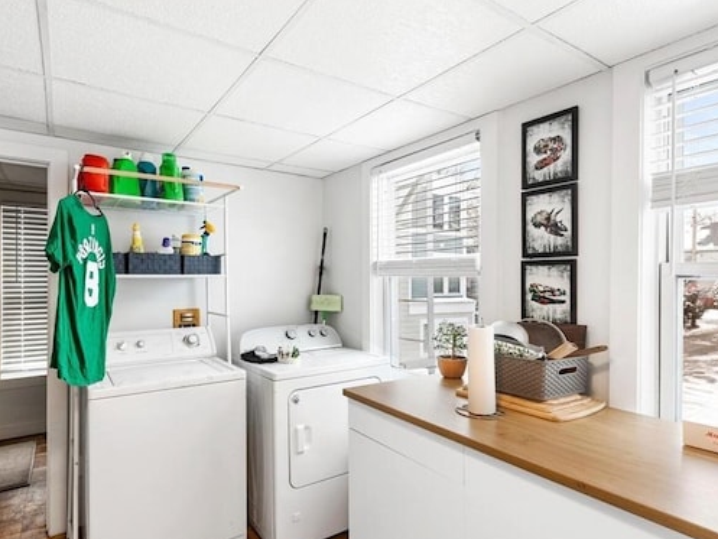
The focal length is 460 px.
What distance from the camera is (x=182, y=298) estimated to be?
2795 millimetres

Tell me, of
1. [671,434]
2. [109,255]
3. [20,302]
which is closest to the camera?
[671,434]

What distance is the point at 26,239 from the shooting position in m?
3.71

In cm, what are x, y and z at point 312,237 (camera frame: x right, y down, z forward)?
(-35, -24, 340)

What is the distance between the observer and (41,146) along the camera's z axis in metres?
2.39

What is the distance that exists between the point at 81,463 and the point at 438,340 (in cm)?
193

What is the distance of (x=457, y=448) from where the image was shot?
55.6 inches

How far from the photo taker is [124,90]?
184 cm

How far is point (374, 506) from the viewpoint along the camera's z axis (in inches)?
67.7

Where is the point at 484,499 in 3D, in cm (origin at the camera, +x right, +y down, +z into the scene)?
(36, 65, 132)

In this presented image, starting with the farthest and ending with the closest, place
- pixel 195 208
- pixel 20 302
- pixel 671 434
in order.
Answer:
pixel 20 302
pixel 195 208
pixel 671 434

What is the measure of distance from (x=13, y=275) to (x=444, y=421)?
3810 millimetres

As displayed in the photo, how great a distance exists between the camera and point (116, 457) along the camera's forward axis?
2.00 m

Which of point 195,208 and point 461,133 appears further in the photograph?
point 195,208

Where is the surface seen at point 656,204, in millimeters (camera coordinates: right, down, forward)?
(1039, -228, 1640)

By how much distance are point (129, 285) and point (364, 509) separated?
1.80 m

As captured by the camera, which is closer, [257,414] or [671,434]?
[671,434]

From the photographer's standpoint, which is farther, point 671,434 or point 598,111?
point 598,111

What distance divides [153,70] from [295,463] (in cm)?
193

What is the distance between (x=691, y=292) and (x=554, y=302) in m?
0.46

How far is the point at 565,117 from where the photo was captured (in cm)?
189

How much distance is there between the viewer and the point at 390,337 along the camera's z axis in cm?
299

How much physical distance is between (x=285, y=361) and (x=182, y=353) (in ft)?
2.00
